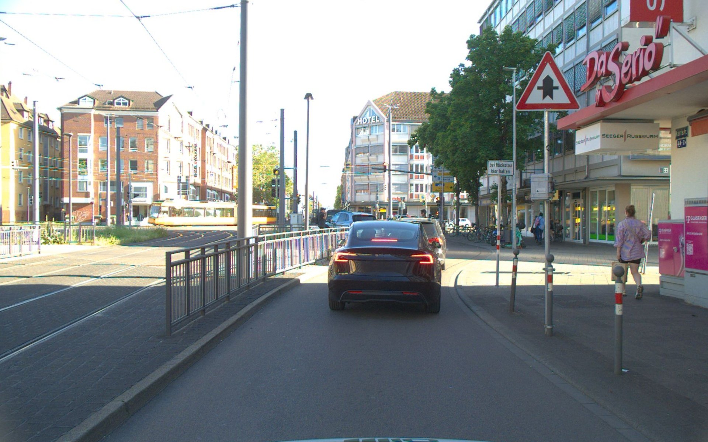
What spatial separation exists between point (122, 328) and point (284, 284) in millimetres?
4785

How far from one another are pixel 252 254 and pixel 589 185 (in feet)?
84.0

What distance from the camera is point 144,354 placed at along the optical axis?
602cm

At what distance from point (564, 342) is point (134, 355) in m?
4.90

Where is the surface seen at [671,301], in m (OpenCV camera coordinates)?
(5.44, 1.40, 10.40)

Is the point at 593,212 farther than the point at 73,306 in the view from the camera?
Yes

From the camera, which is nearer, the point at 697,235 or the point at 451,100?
the point at 697,235

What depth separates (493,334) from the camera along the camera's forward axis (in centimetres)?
799

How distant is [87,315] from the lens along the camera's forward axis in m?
8.56

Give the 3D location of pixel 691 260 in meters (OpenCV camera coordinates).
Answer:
(5.72, 0.71, 10.25)

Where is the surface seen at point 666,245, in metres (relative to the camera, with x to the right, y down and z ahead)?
(5.83, 0.50, 11.32)

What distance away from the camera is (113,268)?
1576 cm

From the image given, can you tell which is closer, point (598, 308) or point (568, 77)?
point (568, 77)

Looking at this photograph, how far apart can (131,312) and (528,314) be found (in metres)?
5.98

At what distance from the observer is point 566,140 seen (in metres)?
36.2

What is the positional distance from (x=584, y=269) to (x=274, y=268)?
957 centimetres

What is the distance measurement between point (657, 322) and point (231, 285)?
21.3ft

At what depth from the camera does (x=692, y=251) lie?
1021 cm

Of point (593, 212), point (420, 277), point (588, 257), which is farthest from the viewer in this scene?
point (593, 212)

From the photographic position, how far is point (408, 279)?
29.6ft

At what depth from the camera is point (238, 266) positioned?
33.7 feet

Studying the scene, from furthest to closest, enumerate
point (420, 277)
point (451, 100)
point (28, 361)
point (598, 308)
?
point (451, 100), point (598, 308), point (420, 277), point (28, 361)

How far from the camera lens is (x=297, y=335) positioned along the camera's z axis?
303 inches
